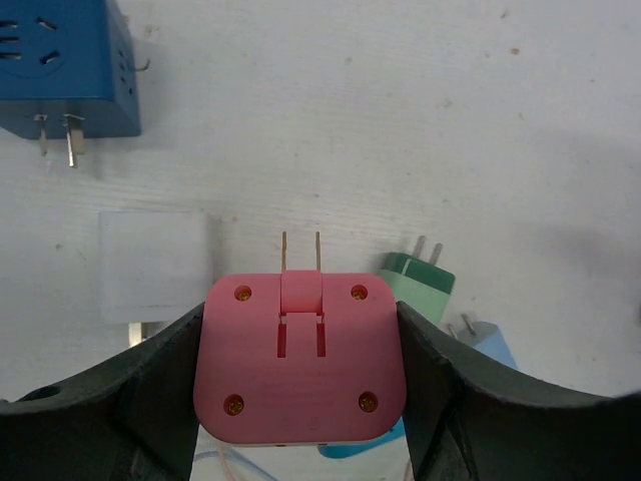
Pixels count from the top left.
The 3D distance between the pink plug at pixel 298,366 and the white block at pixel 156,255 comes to 112 mm.
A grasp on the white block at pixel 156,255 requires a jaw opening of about 53 mm.
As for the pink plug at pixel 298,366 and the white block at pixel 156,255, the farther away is the white block.
